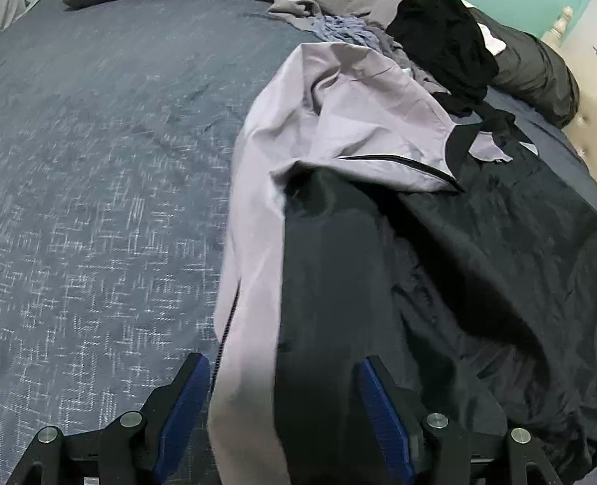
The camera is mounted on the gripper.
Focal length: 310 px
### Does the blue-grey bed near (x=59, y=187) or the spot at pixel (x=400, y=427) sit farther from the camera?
The blue-grey bed near (x=59, y=187) is the farther one.

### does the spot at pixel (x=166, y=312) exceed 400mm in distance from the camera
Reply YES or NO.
NO

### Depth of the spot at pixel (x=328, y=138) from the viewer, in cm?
Estimated at 25.4cm.

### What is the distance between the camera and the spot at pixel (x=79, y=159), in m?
Close to 0.214m.

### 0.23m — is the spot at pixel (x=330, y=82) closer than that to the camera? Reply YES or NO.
NO

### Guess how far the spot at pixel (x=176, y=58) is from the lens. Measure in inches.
Roughly 13.4in from the viewpoint.

